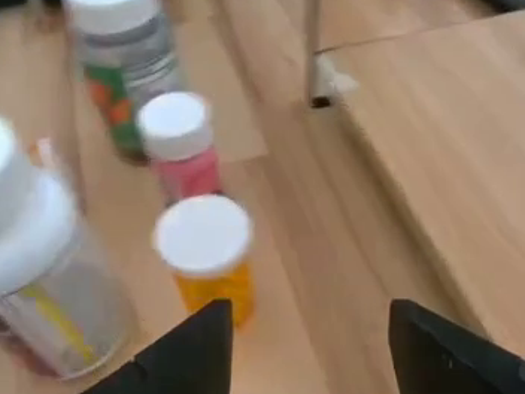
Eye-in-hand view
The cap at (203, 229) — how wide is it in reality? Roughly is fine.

45 mm

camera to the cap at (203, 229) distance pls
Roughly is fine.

227 mm

